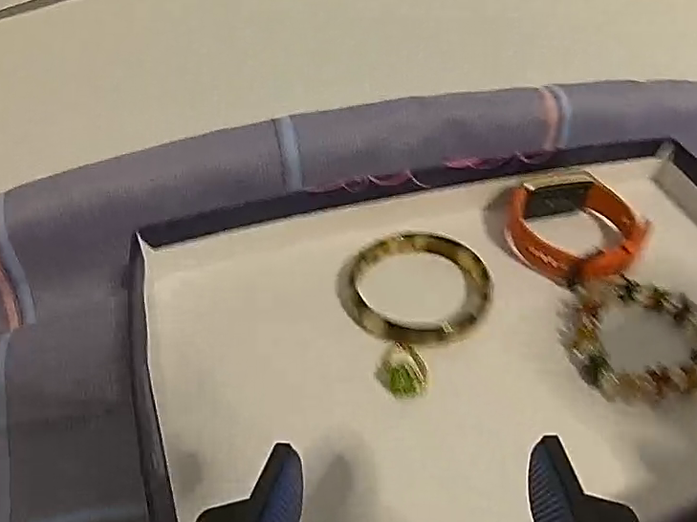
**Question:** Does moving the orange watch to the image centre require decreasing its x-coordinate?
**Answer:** yes

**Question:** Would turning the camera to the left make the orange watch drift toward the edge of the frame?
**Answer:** yes

